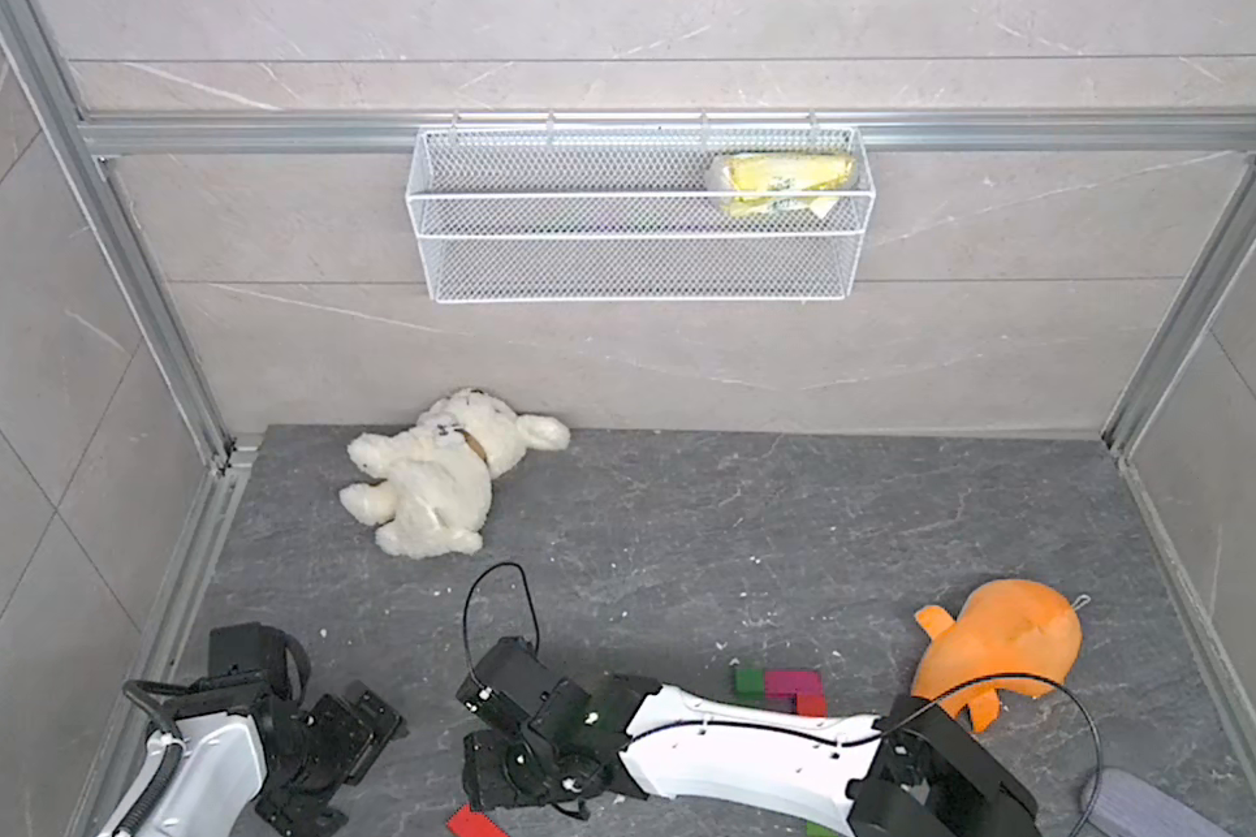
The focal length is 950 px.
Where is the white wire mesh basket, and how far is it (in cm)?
(591, 227), 90.2 cm
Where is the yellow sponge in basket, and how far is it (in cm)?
(767, 182), 86.4 cm
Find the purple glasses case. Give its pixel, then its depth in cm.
(1147, 819), 87.6 cm
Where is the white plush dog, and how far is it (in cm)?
(426, 490), 104.6 cm
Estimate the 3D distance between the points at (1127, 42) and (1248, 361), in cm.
38.2
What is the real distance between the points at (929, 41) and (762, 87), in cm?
15.8
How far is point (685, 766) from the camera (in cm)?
62.2
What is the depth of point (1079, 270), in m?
1.083
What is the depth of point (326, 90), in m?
0.919
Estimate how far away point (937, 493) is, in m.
1.180
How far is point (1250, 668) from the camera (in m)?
1.067
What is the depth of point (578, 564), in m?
1.112
